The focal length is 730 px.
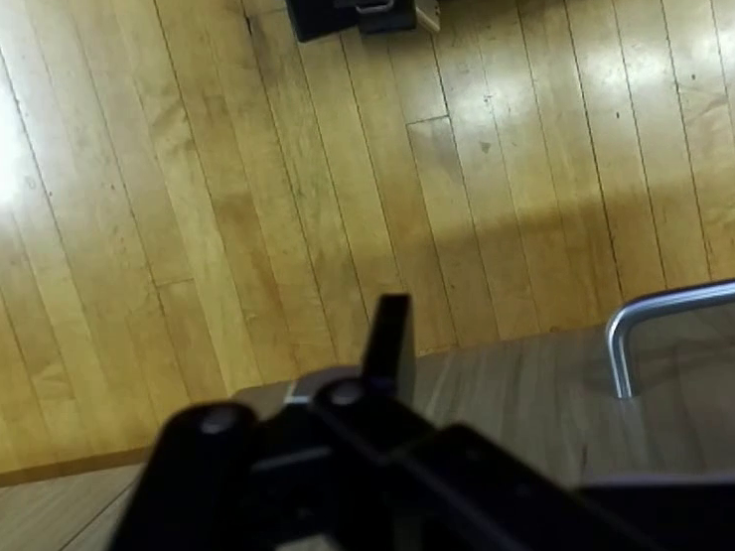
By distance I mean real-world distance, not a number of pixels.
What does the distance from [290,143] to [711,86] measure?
21.48 inches

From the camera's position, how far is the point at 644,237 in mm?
905

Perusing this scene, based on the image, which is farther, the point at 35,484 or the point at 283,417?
the point at 35,484

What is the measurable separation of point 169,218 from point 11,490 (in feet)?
1.362

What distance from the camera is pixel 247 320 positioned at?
1.048 metres

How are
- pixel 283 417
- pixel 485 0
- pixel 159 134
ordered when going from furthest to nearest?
pixel 159 134, pixel 485 0, pixel 283 417

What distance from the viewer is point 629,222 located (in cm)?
90.6

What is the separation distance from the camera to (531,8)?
87.6cm

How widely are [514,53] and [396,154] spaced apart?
0.655 ft

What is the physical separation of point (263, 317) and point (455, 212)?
30.6 centimetres

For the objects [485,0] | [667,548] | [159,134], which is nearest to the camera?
[667,548]

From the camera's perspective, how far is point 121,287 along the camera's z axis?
3.555 ft

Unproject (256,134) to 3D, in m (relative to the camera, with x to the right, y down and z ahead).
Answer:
(-0.144, -0.188, 0.990)

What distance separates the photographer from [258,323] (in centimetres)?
104.5

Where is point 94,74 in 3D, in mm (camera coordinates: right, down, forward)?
(-360, -270, 1026)

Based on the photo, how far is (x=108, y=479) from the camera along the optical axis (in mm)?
1001

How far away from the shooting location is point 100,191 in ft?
3.482

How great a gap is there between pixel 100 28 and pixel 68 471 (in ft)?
2.096

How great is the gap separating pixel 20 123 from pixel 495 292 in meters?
0.690

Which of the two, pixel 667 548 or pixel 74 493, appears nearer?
pixel 667 548

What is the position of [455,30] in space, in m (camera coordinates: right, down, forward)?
(0.111, -0.310, 0.903)

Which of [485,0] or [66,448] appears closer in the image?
[485,0]

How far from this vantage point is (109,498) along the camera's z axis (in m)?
0.929
